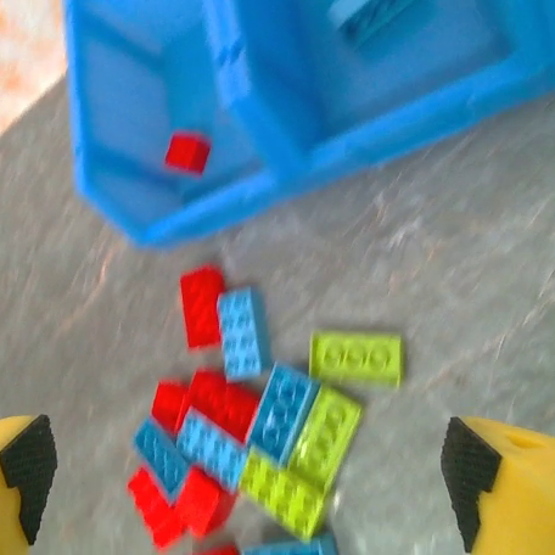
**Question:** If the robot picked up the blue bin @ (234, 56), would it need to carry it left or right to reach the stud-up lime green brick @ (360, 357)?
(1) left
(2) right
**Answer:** (2) right

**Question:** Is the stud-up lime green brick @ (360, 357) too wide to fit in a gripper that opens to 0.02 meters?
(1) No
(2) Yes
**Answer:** (2) Yes

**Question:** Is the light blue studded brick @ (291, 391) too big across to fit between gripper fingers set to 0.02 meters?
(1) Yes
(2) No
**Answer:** (1) Yes

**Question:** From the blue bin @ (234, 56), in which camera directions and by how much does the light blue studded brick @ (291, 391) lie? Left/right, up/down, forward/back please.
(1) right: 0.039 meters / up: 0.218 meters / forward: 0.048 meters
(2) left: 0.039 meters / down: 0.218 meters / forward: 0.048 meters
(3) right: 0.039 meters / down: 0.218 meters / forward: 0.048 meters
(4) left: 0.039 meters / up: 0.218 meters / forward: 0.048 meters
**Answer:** (3) right: 0.039 meters / down: 0.218 meters / forward: 0.048 meters

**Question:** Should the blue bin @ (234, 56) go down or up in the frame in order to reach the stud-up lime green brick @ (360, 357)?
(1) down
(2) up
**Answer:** (1) down

